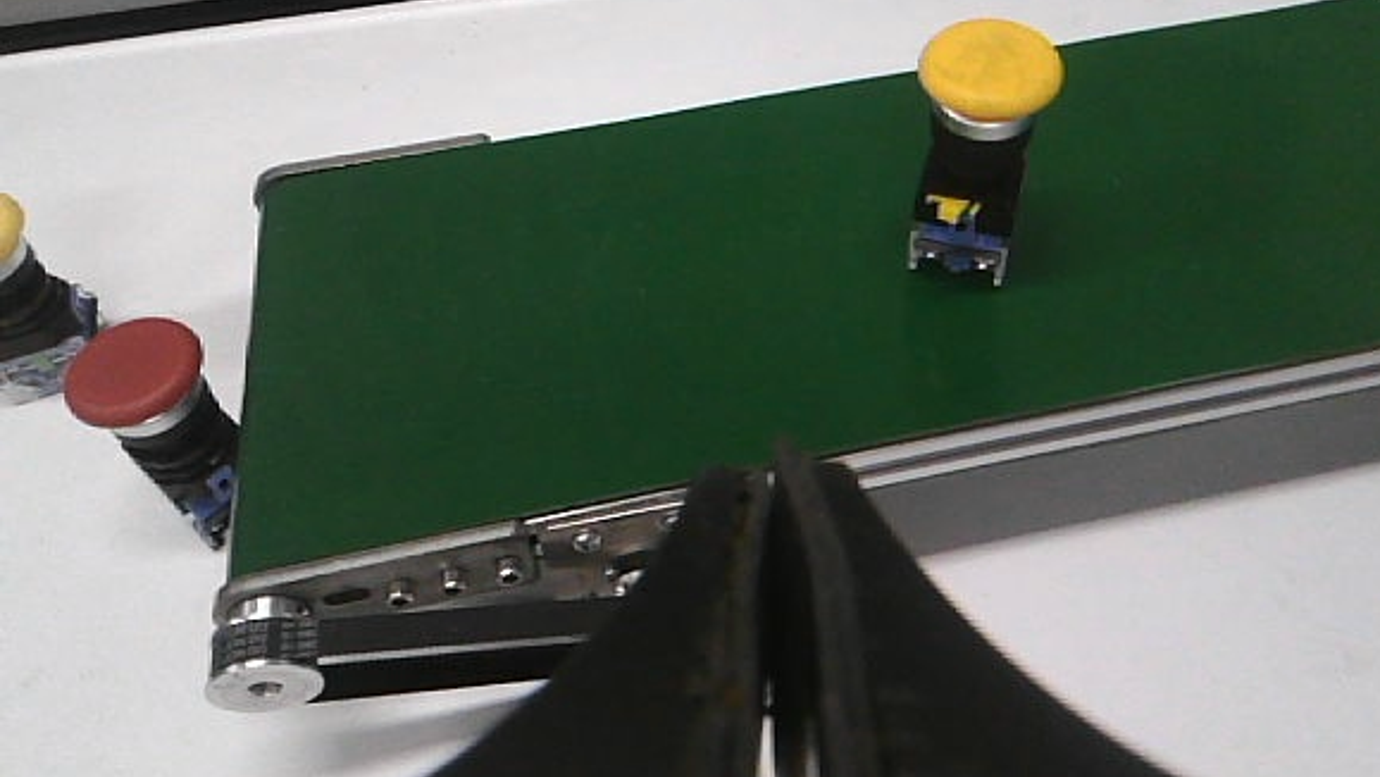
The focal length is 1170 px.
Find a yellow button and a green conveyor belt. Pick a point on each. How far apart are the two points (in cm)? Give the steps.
Yellow button: at (992, 70), depth ≈ 30.5 cm
Green conveyor belt: at (516, 327), depth ≈ 35.4 cm
Gap across the image ≈ 15.2 cm
Depth gap = 35.4 - 30.5 = 4.9 cm
Distance = √(gap across the image² + depth gap²) = √(15.2² + 4.9²) = 16.0 cm
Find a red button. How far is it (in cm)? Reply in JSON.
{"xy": [134, 373], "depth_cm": 34.2}
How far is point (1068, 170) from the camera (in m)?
0.39
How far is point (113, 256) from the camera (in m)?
0.47
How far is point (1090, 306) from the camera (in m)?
0.35
